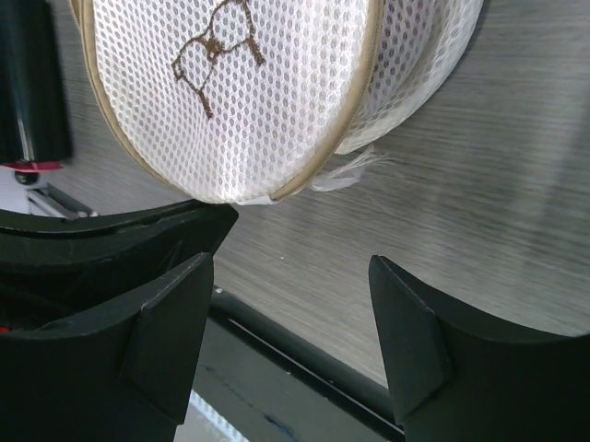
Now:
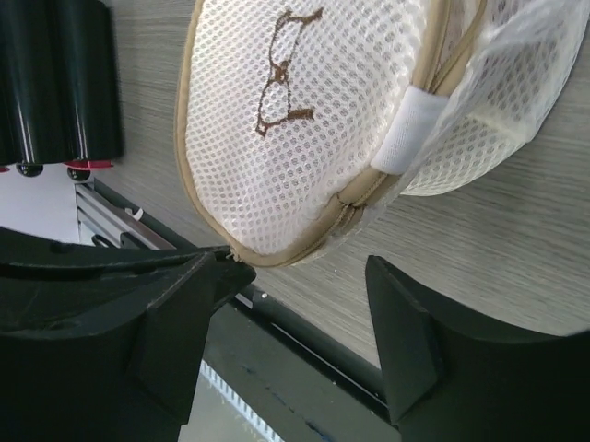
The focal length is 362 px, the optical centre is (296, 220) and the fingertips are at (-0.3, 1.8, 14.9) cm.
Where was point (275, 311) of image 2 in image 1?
[229, 305]
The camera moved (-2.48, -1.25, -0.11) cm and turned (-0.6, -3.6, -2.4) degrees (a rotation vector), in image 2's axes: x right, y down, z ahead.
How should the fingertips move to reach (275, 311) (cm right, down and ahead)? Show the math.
Match in image 1: (229, 305)
Lens distortion: small
With the camera's turn undone = (229, 305) rotated by (0.6, 3.6, 2.4) degrees = (249, 298)
Parallax in x = 249 - 275 = -26 px
Pixels from centre = 249 - 296 = -47 px
Depth = (focal length · move right - pixels from centre · move ahead) / parallax = (362 · (-2.48) - (-47) · (-0.11)) / (-26) = (-897.76 - 5.17) / (-26) = -902.93 / (-26) = 34.7 cm
Right of the camera = (x - centre x) · depth / focal length = (275 - 296) · 34.7 / 362 = -2.0 cm
Down from the camera = (y - centre y) · depth / focal length = (311 - 220) · 34.7 / 362 = 8.7 cm
From the fingertips = (right, down, depth) - fingertips = (-2.0, 8.7, 34.7) - (-0.3, 1.8, 14.9) = (-1.7, 6.9, 19.8) cm
Would closing now pinch that exact spot? no
